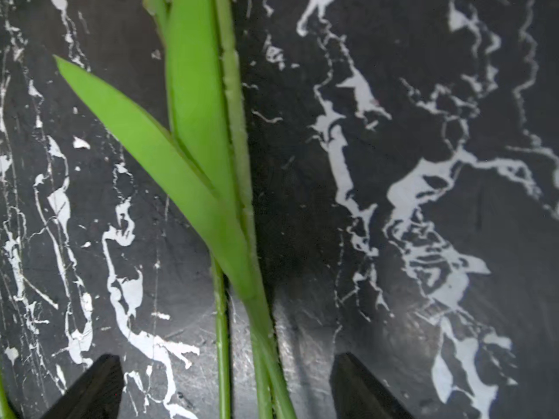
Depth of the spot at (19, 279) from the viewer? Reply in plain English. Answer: Around 15.4 centimeters.
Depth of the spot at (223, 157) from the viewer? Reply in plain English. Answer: Around 11.1 centimeters.
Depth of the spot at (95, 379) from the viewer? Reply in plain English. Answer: Around 6.7 centimeters.
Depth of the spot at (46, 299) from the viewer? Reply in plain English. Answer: Around 15.1 centimeters.
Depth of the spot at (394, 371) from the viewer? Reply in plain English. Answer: Around 12.7 centimeters.
